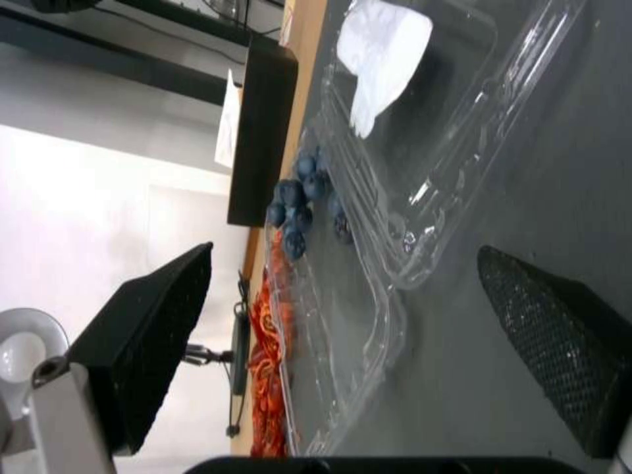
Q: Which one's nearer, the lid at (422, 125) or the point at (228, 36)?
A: In the comparison between the lid at (422, 125) and the point at (228, 36), the closer to the camera is the lid at (422, 125).
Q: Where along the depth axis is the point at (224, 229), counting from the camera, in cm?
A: Measured from the camera, the point at (224, 229) is 72.9 cm away.
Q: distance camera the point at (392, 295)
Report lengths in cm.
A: The camera sees the point at (392, 295) at a depth of 18.0 cm.
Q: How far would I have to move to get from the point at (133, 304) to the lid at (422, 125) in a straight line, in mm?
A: A string stretched from the point at (133, 304) to the lid at (422, 125) would measure 146 mm.
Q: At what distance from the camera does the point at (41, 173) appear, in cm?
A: The z-distance from the camera to the point at (41, 173) is 61.2 cm.
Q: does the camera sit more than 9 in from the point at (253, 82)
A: yes
